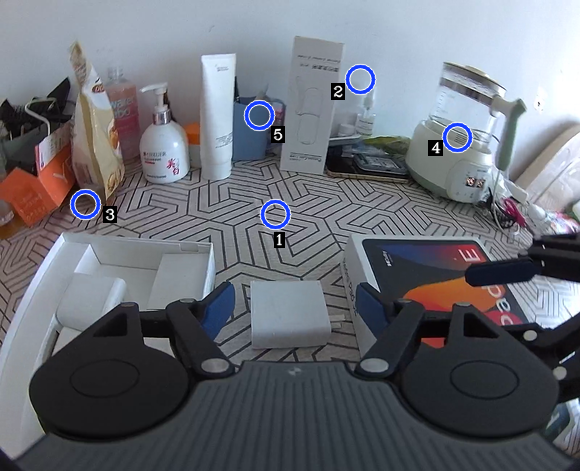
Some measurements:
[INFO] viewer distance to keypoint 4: 375 mm
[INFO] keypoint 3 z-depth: 305 mm
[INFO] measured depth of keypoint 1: 339 mm
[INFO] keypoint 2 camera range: 465 mm
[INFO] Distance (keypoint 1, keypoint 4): 326 mm
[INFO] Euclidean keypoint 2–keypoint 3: 527 mm
